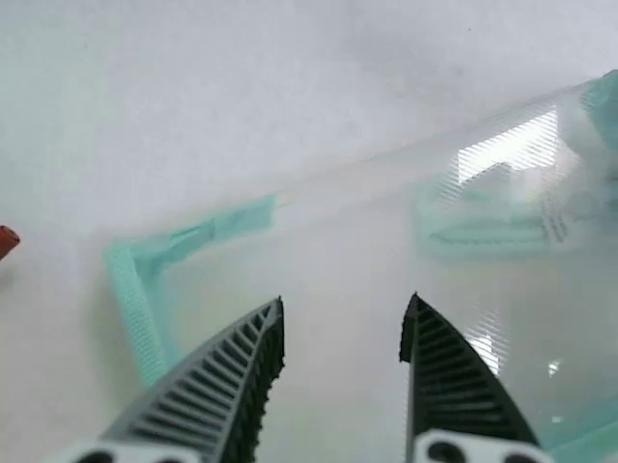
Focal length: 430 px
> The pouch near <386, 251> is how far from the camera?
approximately 18.1 centimetres
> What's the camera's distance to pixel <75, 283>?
approximately 17.6 centimetres
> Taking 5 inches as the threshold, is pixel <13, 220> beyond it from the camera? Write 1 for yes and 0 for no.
1
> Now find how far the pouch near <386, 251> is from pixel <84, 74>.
approximately 15.8 centimetres
